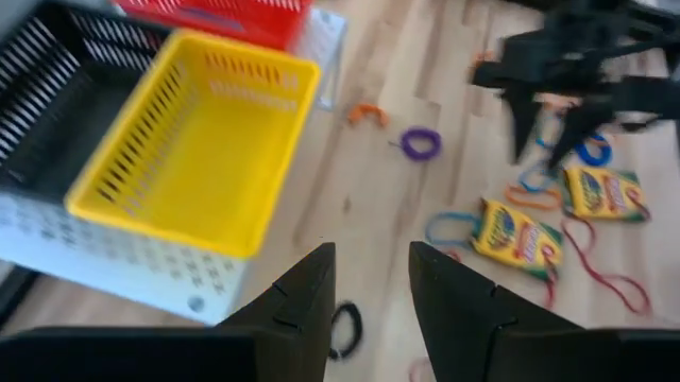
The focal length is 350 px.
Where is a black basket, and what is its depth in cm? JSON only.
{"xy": [79, 52], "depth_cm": 28.6}
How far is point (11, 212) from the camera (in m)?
0.242
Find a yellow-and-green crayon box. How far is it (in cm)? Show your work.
Pixel: (513, 239)
Edge pixels: (481, 224), (562, 258)
Span in pixels = √((562 − 481)² + (258 − 224)²) = 88 px
Actual span ≈ 10.2 cm
Distance = focal length × actual span ÷ span in pixels = 350 × 10.2 ÷ 88 = 40.6 cm
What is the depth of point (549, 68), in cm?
27.7
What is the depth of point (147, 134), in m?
0.239
